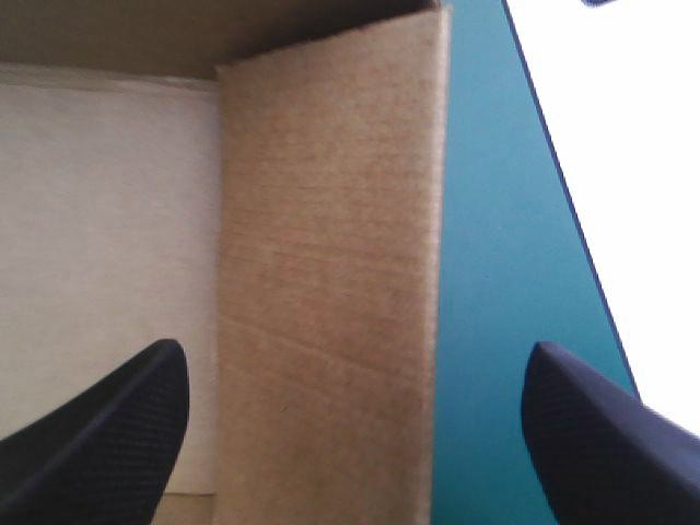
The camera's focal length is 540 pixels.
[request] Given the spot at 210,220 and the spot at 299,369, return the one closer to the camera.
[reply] spot at 299,369
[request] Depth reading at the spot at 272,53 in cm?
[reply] 17.9
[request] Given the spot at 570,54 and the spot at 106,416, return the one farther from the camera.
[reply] spot at 570,54
